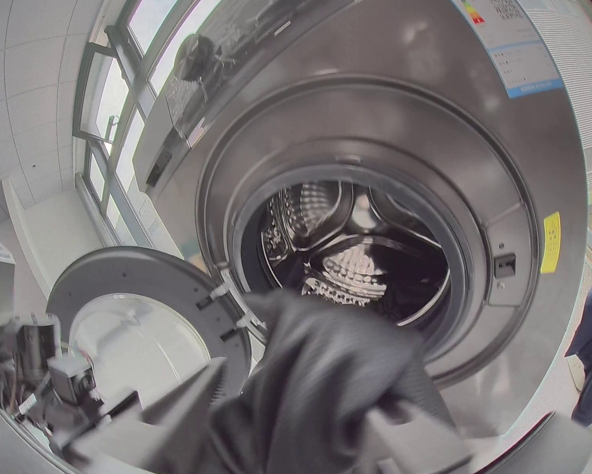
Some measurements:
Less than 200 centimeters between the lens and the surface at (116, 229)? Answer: No.
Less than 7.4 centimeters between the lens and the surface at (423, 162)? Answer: No.
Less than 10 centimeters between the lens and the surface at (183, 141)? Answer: No.
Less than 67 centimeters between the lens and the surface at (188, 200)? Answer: Yes.
